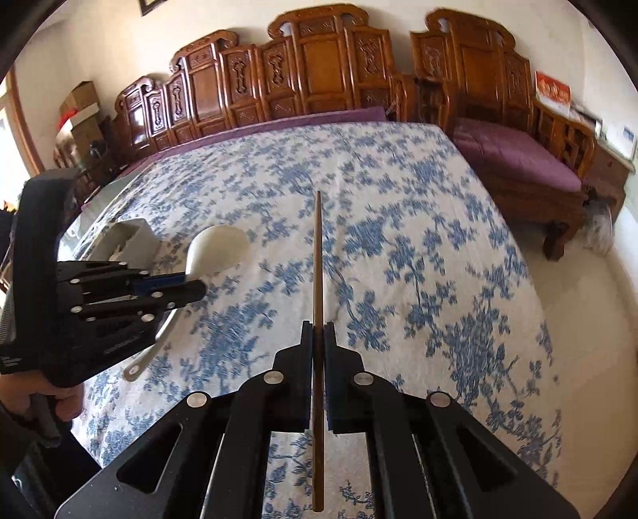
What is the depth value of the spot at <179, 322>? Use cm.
Close to 24.1 cm.
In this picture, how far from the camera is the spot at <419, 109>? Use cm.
About 56.6 cm.
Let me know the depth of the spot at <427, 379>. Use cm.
Roughly 16.9 cm.
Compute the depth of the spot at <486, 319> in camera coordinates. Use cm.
18.9 cm.
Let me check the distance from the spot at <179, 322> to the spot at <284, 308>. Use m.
0.126 m or so.
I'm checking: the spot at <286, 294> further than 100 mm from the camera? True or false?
True.
